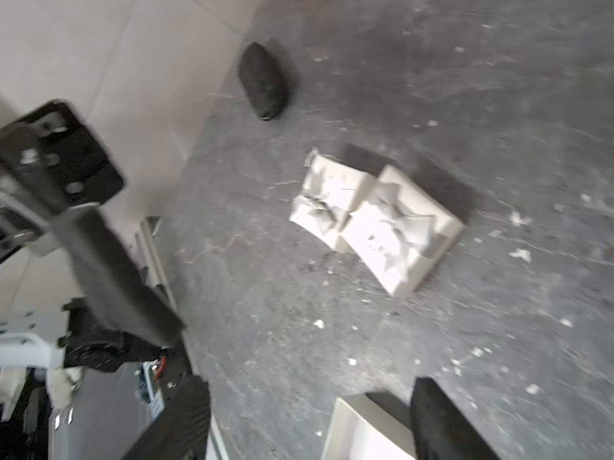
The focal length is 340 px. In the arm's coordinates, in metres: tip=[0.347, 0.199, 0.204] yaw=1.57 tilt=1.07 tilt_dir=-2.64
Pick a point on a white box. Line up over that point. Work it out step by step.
White box: pixel (416, 205)
Where the gripper would land: (518, 374)
Gap right in the image ≈ -0.040 m
Gap up in the image ≈ 0.111 m
Image right, in the arm's axes = (cos(yaw), sin(yaw)) = (cos(1.57), sin(1.57)) = (0.001, 1.000)
Image up, in the arm's axes = (-sin(yaw), cos(yaw)) = (-1.000, 0.001)
Move = gap right · image right + gap up · image up = -0.040 · (0.001, 1.000) + 0.111 · (-1.000, 0.001) = (-0.111, -0.040) m
Goal = tip + move = (0.347, 0.199) + (-0.111, -0.040) = (0.236, 0.159) m
Length of the move = √((-0.111)² + (-0.040)²) = 0.118 m
Lined up to begin with (within 0.02 m)? 0.118 ≥ 0.02, so no
